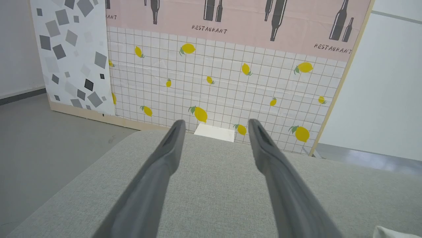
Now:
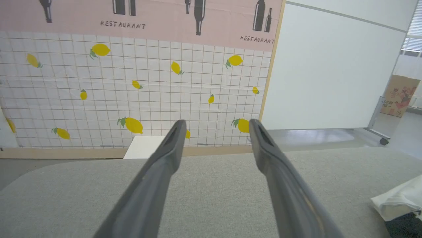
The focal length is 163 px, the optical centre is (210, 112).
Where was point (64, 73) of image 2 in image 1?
[158, 64]
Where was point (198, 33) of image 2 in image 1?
[272, 39]
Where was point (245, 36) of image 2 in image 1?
[320, 44]
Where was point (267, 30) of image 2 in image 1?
[345, 40]
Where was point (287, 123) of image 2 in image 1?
[352, 142]
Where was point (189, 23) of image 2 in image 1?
[265, 30]
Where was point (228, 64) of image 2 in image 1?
[296, 70]
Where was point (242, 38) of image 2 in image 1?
[316, 46]
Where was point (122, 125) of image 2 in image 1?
[192, 112]
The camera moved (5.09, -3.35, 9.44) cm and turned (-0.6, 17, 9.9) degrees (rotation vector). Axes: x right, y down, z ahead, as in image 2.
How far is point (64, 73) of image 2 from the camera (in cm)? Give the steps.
Same point in image 1: (158, 64)
Lens distortion: too large to triangulate
Depth by eye: about 69.2 cm
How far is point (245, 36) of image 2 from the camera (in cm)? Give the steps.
Same point in image 1: (320, 44)
Lens distortion: small
Corrected for the turn = (320, 44) rotated by (0.6, -17, -9.9) degrees = (249, 39)
Disparity in x = 249 - 245 = 4 px, too small to triangulate
Depth by eye: about 77.0 cm
